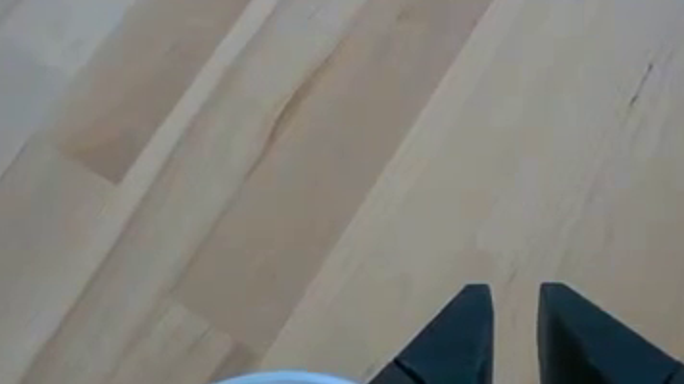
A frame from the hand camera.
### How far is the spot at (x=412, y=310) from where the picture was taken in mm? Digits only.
243

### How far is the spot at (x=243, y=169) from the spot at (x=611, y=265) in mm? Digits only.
156

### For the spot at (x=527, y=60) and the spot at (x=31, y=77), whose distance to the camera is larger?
spot at (x=31, y=77)

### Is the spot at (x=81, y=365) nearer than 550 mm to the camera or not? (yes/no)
Yes

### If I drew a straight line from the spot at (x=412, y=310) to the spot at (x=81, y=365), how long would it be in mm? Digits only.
133

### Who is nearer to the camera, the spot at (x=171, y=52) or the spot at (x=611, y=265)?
spot at (x=611, y=265)

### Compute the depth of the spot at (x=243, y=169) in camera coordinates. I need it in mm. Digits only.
270

